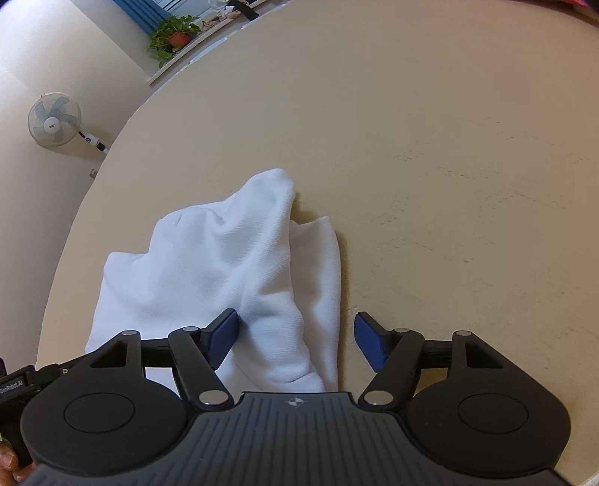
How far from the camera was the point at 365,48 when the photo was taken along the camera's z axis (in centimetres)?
29.3

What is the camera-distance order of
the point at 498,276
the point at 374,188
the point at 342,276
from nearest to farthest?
the point at 498,276 < the point at 342,276 < the point at 374,188

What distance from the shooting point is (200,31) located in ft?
4.993

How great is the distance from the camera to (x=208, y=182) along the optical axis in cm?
28.9

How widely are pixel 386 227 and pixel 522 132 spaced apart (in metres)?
0.129

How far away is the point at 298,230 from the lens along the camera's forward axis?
160 millimetres

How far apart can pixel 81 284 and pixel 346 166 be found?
0.497m

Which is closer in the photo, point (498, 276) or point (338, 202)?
point (498, 276)

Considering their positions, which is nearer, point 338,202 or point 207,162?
point 338,202

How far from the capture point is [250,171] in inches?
10.12

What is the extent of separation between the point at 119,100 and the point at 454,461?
89.55 inches

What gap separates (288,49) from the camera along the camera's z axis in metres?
0.429

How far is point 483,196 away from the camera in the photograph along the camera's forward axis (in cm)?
13.5

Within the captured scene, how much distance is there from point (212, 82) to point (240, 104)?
28.1cm

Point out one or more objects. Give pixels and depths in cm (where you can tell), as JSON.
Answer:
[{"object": "wall fan", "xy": [54, 119]}, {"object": "potted plant", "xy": [172, 36], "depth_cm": 147.4}]

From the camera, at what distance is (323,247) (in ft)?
0.490

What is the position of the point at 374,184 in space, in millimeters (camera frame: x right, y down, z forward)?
(49, -45, 177)

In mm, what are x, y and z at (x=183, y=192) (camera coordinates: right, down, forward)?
(-138, -72, 312)
